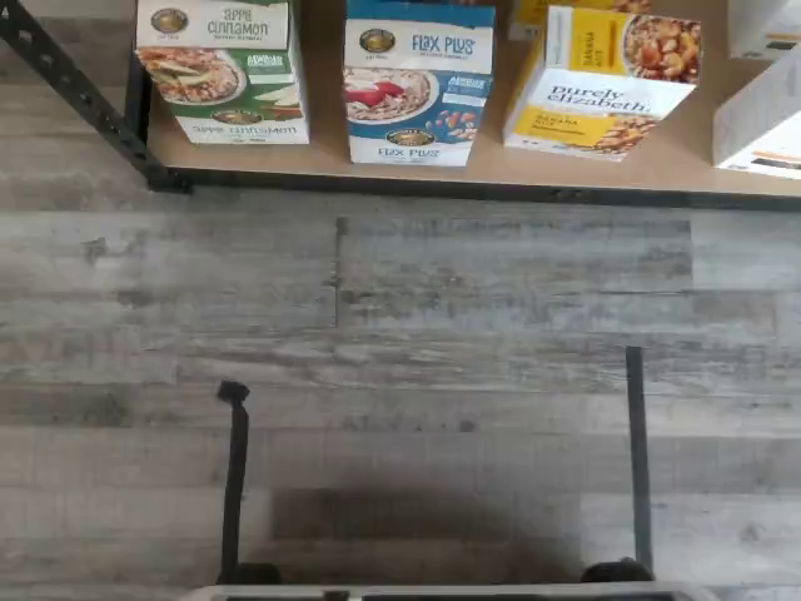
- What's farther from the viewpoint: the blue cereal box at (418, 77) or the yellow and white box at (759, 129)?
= yellow and white box
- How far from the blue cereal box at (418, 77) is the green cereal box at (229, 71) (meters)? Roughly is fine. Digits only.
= 0.16
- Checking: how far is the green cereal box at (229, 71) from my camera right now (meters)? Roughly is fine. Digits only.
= 0.64
